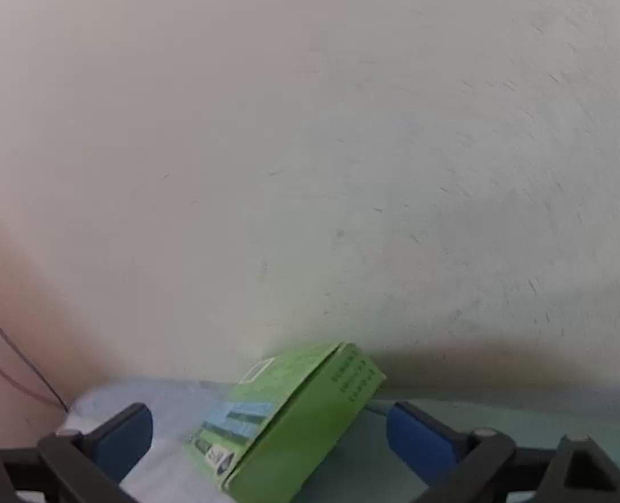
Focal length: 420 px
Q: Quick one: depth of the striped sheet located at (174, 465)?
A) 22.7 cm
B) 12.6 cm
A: A
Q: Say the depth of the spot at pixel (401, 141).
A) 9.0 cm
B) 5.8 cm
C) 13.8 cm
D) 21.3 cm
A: C
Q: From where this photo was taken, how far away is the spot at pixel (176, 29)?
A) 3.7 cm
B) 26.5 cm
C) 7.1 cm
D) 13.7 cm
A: D
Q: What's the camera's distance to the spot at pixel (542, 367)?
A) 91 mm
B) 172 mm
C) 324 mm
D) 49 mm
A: B
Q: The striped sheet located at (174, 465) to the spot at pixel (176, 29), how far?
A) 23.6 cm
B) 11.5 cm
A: A
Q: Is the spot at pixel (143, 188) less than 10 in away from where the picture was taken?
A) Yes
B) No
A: A
